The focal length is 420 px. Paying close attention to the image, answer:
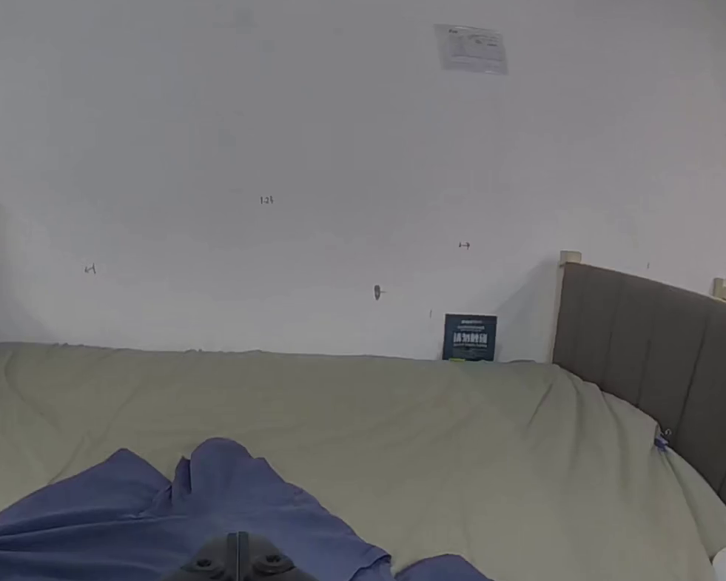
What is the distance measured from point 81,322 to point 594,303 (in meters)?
1.657

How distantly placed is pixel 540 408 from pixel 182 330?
3.593 feet

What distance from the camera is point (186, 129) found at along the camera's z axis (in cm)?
121.9

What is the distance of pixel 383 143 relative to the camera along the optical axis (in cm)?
127.1

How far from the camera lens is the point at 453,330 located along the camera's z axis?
1.358m

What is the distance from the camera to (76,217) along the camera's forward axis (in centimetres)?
122.7

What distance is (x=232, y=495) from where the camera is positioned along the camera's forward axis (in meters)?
0.489

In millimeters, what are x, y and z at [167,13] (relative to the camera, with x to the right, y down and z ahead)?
(-574, -986, 1153)

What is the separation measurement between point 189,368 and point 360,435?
21.92 inches

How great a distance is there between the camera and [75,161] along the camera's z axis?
3.933ft

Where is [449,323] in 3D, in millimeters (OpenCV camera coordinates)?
(281, 100, 1355)

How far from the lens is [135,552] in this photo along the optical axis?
35.7 centimetres

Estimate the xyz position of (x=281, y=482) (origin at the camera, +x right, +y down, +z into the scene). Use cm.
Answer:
(-10.6, 27.0, 54.4)

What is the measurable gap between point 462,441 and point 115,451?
23.87 inches

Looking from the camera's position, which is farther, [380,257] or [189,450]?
[380,257]

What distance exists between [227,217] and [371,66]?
0.667 meters

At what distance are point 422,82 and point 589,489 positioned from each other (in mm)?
1165

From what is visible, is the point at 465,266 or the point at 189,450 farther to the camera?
the point at 465,266

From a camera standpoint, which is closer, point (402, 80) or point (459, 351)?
point (402, 80)

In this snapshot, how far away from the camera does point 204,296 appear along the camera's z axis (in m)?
1.293

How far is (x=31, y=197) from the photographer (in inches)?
47.23
